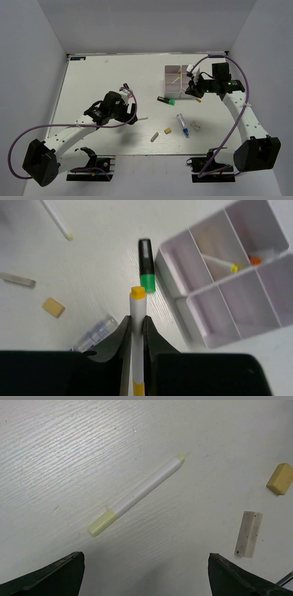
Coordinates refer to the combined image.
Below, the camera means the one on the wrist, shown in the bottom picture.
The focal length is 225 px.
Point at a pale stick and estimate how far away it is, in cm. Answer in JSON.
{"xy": [137, 495], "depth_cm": 23.3}
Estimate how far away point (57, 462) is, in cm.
21.0
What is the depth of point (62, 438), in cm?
20.8
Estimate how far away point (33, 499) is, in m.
0.21
